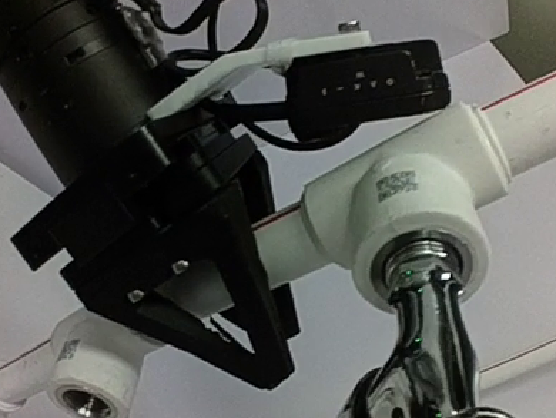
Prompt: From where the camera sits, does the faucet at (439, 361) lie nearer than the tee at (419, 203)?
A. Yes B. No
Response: A.

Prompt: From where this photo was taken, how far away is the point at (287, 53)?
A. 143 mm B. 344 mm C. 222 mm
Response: A.

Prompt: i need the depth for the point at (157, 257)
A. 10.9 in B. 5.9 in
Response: B.

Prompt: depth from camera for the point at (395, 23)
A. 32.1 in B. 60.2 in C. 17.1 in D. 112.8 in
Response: A.

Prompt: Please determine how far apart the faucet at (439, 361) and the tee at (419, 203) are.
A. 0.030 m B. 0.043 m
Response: B.

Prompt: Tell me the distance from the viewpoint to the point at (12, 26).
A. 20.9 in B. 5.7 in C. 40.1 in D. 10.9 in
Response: B.

